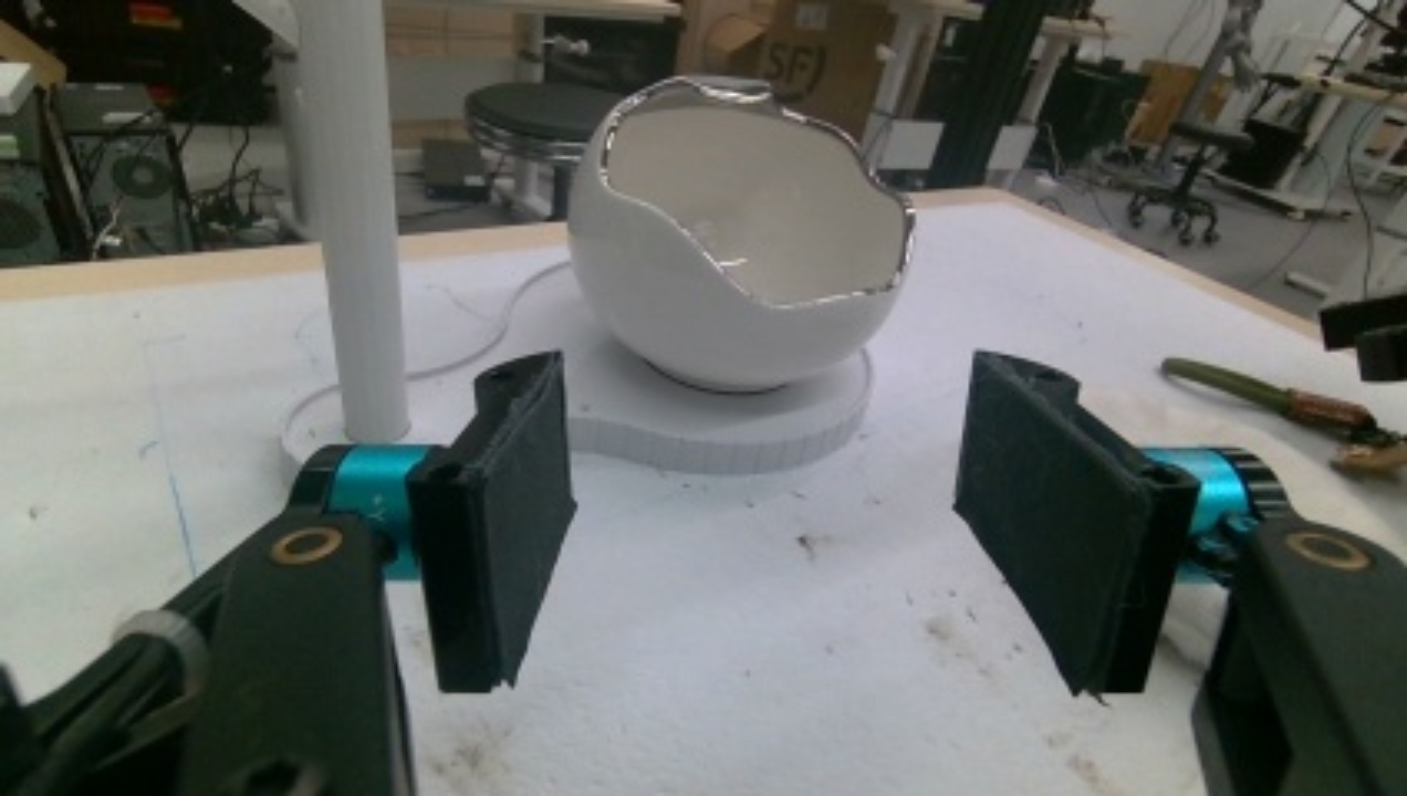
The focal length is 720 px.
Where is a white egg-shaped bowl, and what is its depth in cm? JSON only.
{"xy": [741, 233], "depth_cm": 33.5}
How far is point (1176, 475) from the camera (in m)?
0.069
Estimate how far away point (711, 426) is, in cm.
27.5
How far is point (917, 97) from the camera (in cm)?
235.1
